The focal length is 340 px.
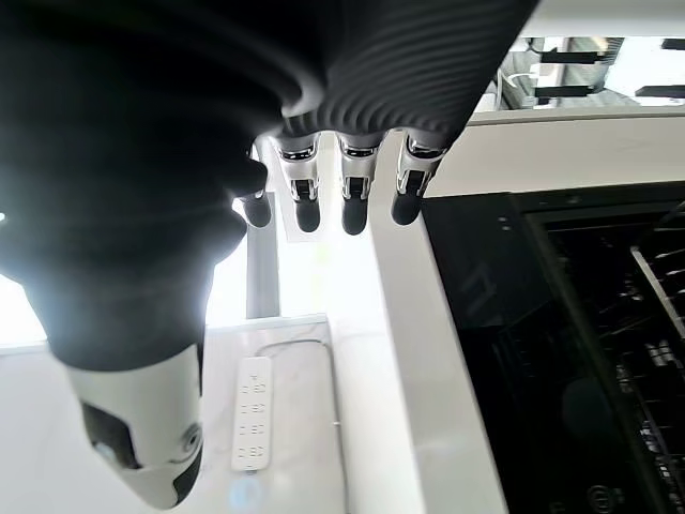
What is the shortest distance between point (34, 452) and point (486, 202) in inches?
33.63

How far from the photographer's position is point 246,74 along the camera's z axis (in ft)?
0.163

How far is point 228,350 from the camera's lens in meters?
0.762

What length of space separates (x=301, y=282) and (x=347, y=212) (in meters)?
0.684

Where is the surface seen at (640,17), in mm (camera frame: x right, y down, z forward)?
(408, -334, 424)

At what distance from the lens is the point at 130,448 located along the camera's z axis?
0.214 ft

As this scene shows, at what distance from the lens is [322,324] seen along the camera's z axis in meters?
0.795

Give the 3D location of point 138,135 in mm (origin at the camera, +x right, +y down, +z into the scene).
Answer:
(-24, -18, 44)

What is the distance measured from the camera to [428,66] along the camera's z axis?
6.5cm

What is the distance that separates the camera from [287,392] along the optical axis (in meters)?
0.713

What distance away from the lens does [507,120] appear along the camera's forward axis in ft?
1.186

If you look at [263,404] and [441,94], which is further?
[263,404]

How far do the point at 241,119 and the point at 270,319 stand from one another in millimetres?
764

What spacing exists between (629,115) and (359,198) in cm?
41.0

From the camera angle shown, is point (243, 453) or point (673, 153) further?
point (243, 453)

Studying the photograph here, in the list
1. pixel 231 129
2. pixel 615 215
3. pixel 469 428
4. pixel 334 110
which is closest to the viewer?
pixel 231 129

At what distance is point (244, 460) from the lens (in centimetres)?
66.3

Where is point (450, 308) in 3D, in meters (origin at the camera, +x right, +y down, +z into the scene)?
(0.085, 0.024, 0.233)

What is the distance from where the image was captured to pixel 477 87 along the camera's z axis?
0.071 metres

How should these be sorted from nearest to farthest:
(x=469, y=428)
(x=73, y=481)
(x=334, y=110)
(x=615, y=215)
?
(x=334, y=110), (x=469, y=428), (x=615, y=215), (x=73, y=481)

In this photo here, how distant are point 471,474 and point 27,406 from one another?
0.836 meters

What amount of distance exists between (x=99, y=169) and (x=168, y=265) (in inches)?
0.61

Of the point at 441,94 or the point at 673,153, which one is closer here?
the point at 441,94
